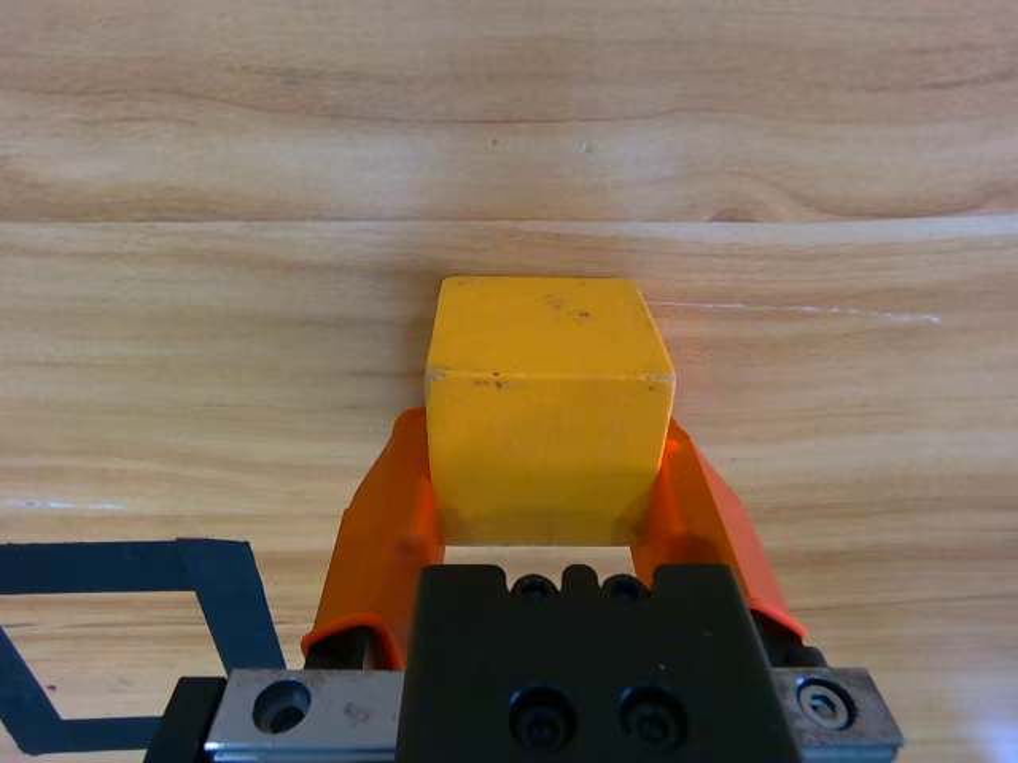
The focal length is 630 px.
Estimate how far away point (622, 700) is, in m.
0.066
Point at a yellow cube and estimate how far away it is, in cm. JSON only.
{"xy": [549, 377], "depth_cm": 10.3}
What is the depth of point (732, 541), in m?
0.099
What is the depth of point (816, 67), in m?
0.110
